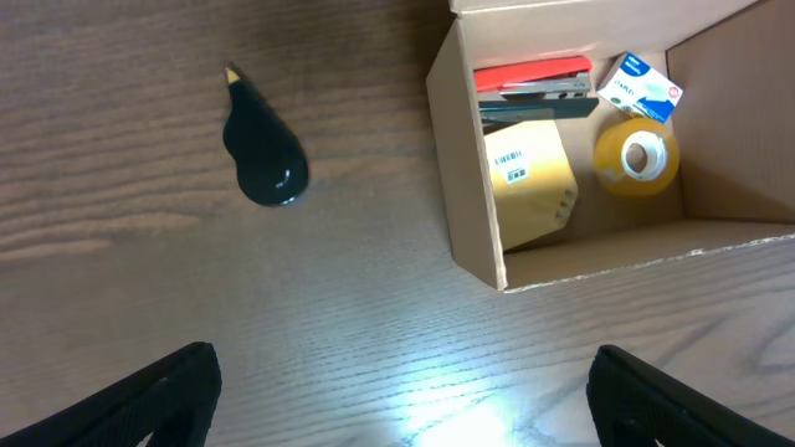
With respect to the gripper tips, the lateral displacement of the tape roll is 173mm to the right.
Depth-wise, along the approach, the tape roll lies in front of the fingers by 216mm.
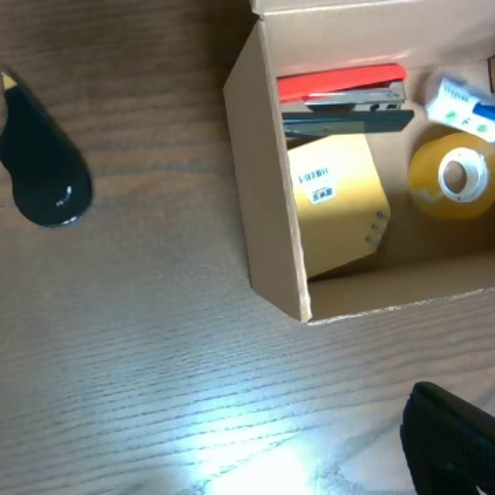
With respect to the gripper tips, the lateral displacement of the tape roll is 172mm to the right.
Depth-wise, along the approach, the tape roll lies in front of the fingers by 214mm.
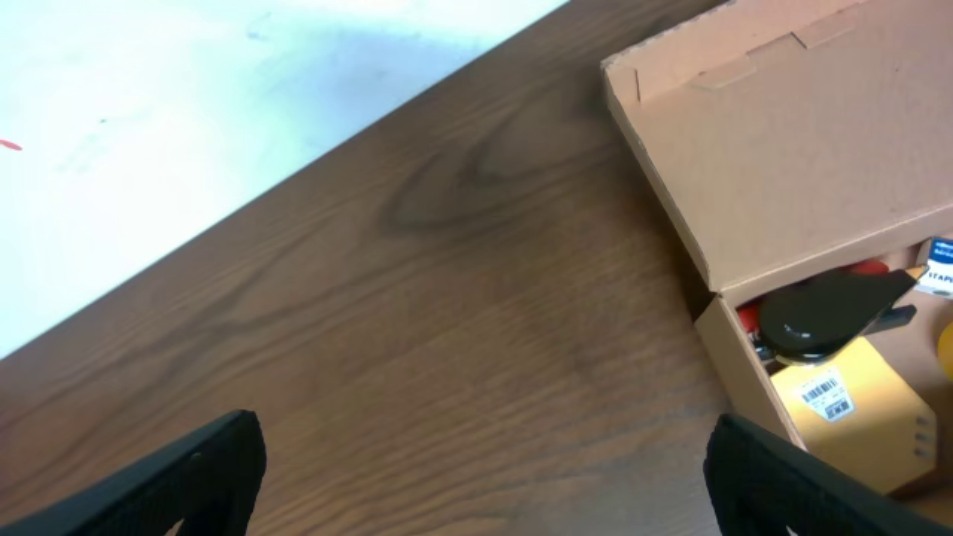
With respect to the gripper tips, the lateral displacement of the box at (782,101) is 170mm to the right.
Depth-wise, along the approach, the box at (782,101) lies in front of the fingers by 213mm.
